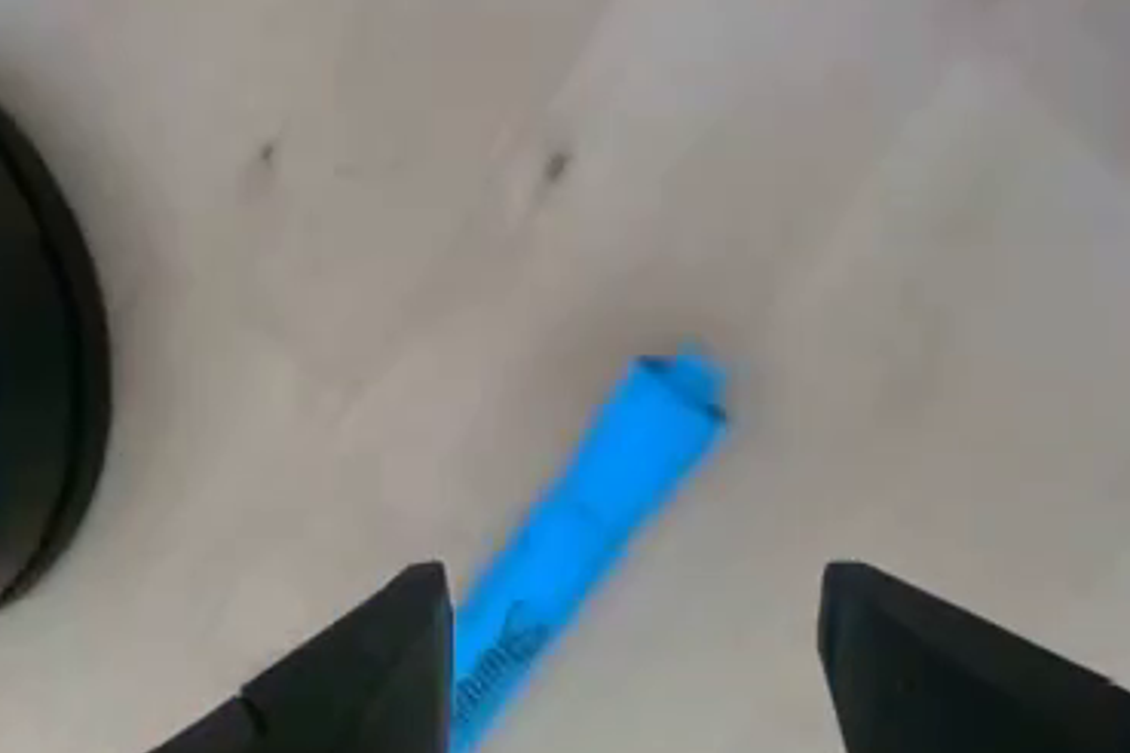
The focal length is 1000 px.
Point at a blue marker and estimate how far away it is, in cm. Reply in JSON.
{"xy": [586, 534], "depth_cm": 15.9}
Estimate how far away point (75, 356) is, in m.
0.175
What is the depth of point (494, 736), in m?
0.178
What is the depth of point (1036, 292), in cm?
14.6
